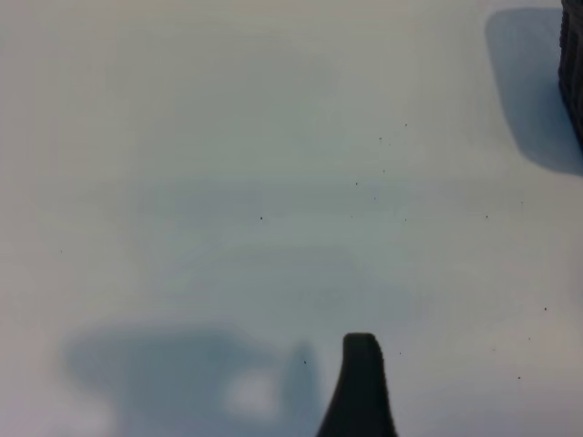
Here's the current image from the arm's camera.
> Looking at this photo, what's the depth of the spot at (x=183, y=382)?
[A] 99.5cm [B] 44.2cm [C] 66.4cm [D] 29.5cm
D
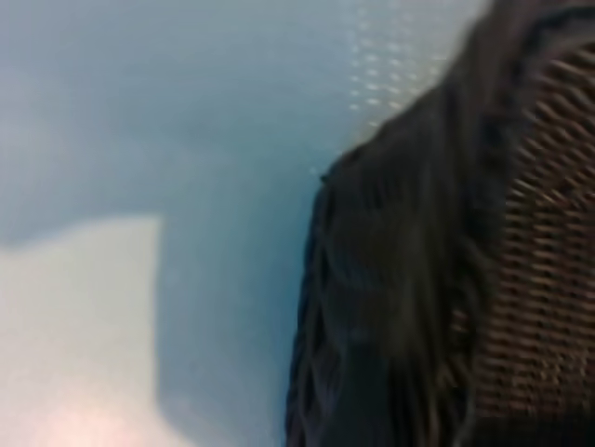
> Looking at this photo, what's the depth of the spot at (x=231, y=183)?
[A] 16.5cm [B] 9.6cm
A
